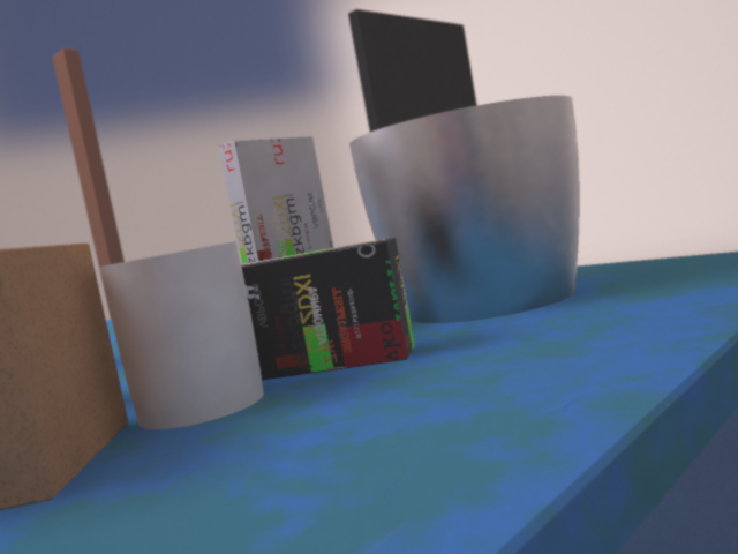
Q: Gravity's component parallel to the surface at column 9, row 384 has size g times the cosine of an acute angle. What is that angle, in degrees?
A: 0 deg
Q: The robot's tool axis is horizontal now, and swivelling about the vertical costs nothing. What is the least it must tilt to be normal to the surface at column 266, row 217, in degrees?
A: 0 deg
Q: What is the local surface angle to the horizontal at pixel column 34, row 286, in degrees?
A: 90 deg
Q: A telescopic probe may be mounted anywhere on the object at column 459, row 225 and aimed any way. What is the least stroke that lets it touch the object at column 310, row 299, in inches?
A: 2 in
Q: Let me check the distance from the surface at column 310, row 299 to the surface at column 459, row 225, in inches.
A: 4 in
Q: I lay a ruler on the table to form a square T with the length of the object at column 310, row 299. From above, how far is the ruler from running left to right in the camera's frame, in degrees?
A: 78 deg
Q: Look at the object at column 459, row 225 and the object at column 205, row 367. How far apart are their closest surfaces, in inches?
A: 5 in
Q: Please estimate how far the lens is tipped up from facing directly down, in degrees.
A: 85 deg
